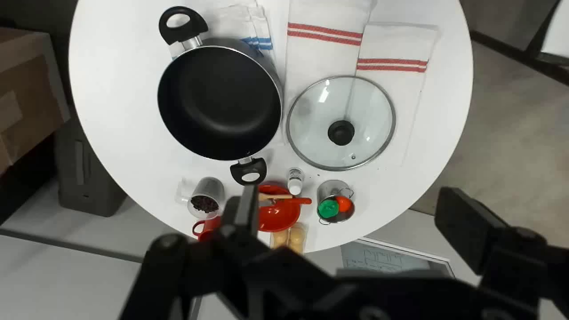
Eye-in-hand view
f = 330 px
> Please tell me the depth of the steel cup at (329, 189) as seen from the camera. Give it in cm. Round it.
about 85 cm
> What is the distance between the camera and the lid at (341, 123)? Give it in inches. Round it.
about 29 in
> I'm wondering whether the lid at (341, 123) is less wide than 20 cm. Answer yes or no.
no
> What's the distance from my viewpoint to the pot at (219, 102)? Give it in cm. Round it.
about 73 cm
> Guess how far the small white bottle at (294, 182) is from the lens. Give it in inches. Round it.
about 32 in
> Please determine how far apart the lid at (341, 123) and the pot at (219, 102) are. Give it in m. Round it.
about 0.28 m
